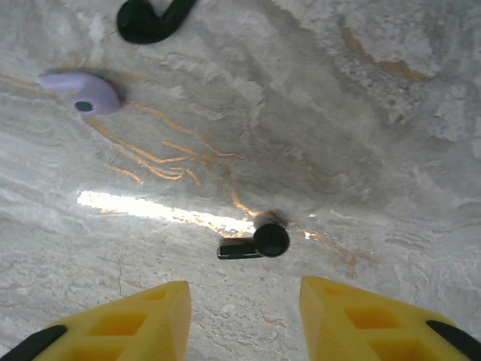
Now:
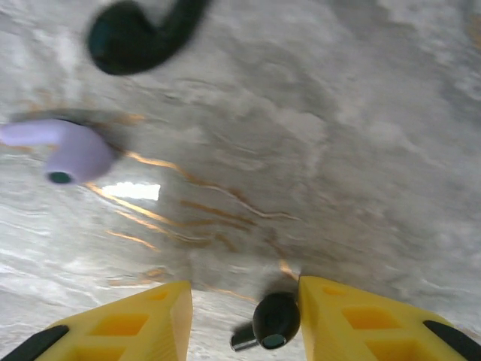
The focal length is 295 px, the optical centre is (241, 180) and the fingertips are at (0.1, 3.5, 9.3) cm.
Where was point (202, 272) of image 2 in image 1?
[174, 201]
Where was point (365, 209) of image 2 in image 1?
[290, 152]
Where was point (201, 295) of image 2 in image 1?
[172, 223]
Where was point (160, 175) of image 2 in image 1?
[150, 120]
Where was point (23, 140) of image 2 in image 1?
[57, 85]
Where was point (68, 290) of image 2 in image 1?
[64, 218]
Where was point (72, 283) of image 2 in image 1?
[69, 211]
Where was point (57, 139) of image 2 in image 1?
[82, 85]
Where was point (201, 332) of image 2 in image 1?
[168, 258]
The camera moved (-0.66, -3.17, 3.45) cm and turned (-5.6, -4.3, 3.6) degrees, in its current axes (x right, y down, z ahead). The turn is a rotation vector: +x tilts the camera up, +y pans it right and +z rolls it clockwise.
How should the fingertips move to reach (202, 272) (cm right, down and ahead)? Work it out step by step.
Match in image 1: (174, 201)
Lens distortion: small
Corrected for the turn = (174, 201) rotated by (5.6, 4.3, -3.6) degrees = (198, 175)
Parallax in y = 175 − 272 = -97 px
Pixels from centre = 175 − 180 = -5 px
Depth = (focal length × move down − pixels from centre × move ahead) / parallax = (295 × (-3.17) − (-5) × 3.45) / (-97) = (-935.15 − (-17.25)) / (-97) = -917.9 / (-97) = 9.5 cm
Right of the camera = (x − centre x) × depth / focal length = (202 − 241) × 9.5 / 295 = -1.3 cm
Down from the camera = (y − centre y) × depth / focal length = (272 − 180) × 9.5 / 295 = 3.0 cm
Offset = (right, down, depth) − fingertips = (-1.3, 3.0, 9.5) − (0.1, 3.5, 9.3) = (-1.4, -0.5, 0.2) cm
Between the fingers? yes
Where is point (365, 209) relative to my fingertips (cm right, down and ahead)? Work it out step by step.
Match in image 1: (290, 152)
Lens distortion: small
Corrected for the turn = (290, 152) rotated by (5.6, 4.3, -3.6) degrees = (311, 118)
Parallax in y = 118 − 209 = -91 px
Pixels from centre = 118 − 180 = -62 px
Depth = (focal length × move down − pixels from centre × move ahead) / parallax = (295 × (-3.17) − (-62) × 3.45) / (-91) = (-935.15 − (-213.9)) / (-91) = -721.25 / (-91) = 7.9 cm
Right of the camera = (x − centre x) × depth / focal length = (365 − 241) × 7.9 / 295 = 3.3 cm
Down from the camera = (y − centre y) × depth / focal length = (209 − 180) × 7.9 / 295 = 0.8 cm
Offset = (right, down, depth) − fingertips = (3.3, 0.8, 7.9) − (0.1, 3.5, 9.3) = (3.2, -2.7, -1.4) cm
Between the fingers? no
